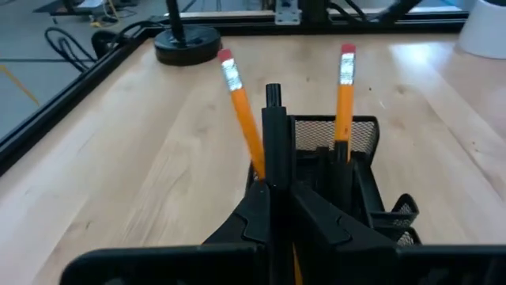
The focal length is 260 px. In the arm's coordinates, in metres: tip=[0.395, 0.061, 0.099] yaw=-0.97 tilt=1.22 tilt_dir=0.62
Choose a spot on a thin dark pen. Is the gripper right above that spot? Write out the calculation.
Thin dark pen: pixel (272, 126)
Where the gripper would land: (278, 189)
Error right in the image ≈ -0.002 m
Error up in the image ≈ 0.013 m
Image right, in the arm's axes = (cos(yaw), sin(yaw)) = (cos(-0.97), sin(-0.97)) = (0.565, -0.825)
Image up, in the arm's axes = (-sin(yaw), cos(yaw)) = (0.825, 0.565)
Move = error right × image right + error up × image up = -0.002 × (0.565, -0.825) + 0.013 × (0.825, 0.565) = (0.010, 0.009) m
Target = tip + move = (0.395, 0.061) + (0.010, 0.009) = (0.405, 0.070) m
Distance to move = √(0.010² + 0.009²) = 0.013 m
Lined up (within 0.02 m)? 0.013 < 0.02, so yes
